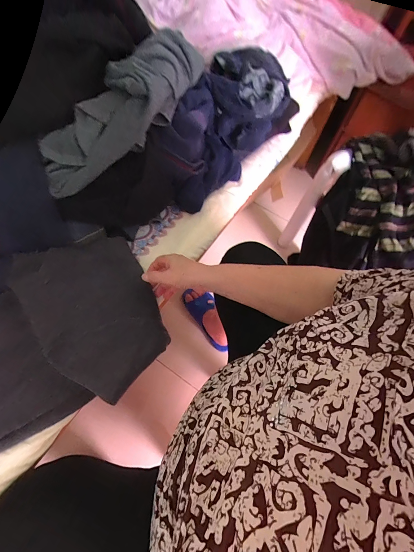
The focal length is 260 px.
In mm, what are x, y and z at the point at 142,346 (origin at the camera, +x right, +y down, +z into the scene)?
(-115, 126, 464)

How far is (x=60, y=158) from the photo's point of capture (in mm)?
489

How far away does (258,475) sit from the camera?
20.5cm

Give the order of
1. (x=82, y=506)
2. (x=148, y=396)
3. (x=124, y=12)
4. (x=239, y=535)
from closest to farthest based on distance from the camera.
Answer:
1. (x=239, y=535)
2. (x=82, y=506)
3. (x=124, y=12)
4. (x=148, y=396)

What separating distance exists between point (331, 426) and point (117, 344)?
0.355m

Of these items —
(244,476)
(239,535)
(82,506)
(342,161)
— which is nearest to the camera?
(239,535)

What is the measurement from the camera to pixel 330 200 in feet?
2.555

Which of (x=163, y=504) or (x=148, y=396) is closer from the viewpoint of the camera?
(x=163, y=504)

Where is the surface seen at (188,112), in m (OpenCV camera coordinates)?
(-0.036, -0.324, 0.515)

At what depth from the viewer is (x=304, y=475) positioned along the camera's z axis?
0.623 ft

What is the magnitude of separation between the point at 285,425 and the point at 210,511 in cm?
9.2

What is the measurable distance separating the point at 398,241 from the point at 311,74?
646mm

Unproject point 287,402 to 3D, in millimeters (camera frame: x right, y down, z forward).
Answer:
(74, 115, 238)

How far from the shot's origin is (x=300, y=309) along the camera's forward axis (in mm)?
427

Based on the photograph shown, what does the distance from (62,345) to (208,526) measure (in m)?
0.354

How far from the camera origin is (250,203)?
1270 mm

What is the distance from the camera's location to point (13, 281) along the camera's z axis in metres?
0.471

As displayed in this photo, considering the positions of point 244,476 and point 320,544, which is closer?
point 320,544

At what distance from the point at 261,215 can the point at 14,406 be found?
120.2 cm

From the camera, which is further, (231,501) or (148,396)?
(148,396)

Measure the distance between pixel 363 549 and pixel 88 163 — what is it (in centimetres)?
58.2

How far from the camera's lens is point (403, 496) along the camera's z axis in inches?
5.88

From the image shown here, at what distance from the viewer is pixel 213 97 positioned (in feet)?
1.856
